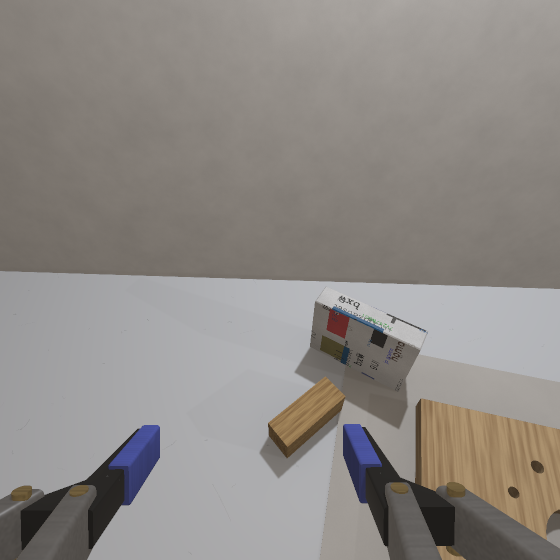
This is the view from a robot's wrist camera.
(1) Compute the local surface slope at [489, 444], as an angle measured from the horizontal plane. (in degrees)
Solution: 0
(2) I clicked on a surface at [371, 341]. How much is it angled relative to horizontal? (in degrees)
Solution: 90
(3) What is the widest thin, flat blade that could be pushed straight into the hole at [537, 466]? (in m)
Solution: 0.009
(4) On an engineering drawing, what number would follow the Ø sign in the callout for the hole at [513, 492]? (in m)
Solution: 0.007
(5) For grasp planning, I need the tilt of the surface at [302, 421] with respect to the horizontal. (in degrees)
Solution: 0
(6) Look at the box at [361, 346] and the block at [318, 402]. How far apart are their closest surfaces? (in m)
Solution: 0.033
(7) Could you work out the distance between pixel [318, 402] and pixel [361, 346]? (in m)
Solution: 0.058
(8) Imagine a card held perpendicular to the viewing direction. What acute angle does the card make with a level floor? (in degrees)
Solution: 42
